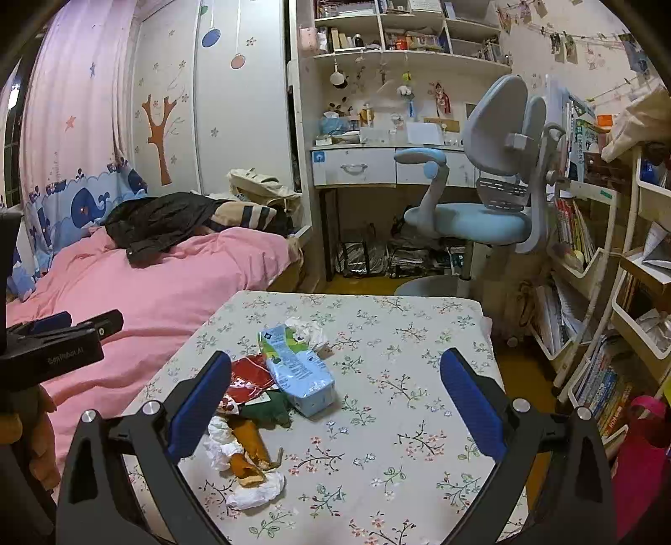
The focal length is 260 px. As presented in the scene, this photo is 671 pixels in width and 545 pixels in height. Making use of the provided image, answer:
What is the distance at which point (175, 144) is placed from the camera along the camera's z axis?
1.156 m

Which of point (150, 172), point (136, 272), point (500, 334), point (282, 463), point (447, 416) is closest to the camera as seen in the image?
point (282, 463)

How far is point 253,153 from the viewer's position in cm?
115.4

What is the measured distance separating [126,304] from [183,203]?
0.655 meters

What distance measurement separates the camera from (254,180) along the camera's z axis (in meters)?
1.020

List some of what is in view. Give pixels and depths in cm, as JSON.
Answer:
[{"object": "table", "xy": [399, 419], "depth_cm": 25.5}, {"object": "blue carton", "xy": [296, 369], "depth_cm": 29.4}]

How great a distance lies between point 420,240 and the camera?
1552mm

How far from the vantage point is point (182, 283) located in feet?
1.699

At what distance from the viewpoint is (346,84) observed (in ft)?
4.238

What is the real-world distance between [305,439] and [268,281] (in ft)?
1.674

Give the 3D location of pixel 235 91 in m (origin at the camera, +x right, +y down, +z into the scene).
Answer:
(-0.529, -1.010, 1.015)

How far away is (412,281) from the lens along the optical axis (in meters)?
1.104

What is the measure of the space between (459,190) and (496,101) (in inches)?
38.47

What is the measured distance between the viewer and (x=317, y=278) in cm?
138.1

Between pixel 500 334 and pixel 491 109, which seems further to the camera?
pixel 500 334

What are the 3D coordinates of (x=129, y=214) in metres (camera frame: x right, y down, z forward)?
(-1.055, -0.346, 0.981)

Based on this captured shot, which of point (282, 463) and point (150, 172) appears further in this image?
point (150, 172)

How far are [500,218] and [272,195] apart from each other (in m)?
0.889
